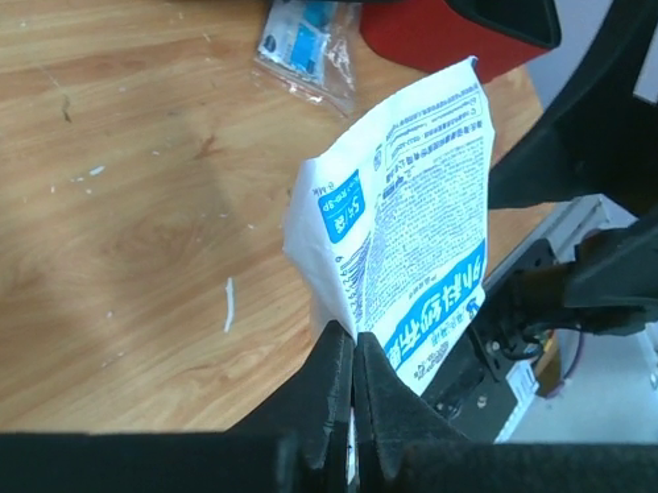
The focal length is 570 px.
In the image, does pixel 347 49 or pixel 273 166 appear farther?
pixel 347 49

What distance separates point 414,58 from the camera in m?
0.520

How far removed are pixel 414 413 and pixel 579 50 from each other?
764mm

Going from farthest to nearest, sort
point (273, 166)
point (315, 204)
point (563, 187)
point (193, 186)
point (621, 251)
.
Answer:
point (273, 166) → point (193, 186) → point (563, 187) → point (621, 251) → point (315, 204)

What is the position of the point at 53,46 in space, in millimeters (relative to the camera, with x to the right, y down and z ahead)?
(-148, -108, 314)

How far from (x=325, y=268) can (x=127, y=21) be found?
0.948ft

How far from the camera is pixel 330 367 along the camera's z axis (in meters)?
0.106

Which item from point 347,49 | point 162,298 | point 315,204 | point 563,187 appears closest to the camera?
point 315,204

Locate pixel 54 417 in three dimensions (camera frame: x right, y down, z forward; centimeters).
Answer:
(-13.1, 8.1, 27.3)

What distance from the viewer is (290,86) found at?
424 millimetres

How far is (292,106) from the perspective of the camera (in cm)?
42.5

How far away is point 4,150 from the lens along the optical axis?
0.937 ft

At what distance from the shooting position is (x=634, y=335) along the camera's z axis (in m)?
0.777

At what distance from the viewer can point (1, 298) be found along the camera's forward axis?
0.886 ft

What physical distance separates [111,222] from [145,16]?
0.445 feet

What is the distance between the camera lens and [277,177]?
40.1 cm

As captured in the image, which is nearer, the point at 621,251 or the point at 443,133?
the point at 443,133

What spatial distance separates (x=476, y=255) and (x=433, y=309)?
2.6 centimetres

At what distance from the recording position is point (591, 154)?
0.848ft

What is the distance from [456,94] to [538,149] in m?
0.107

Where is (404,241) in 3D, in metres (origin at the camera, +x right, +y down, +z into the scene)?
(0.021, -0.001, 0.156)

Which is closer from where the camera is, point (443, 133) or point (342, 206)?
point (342, 206)

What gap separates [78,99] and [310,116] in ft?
0.565
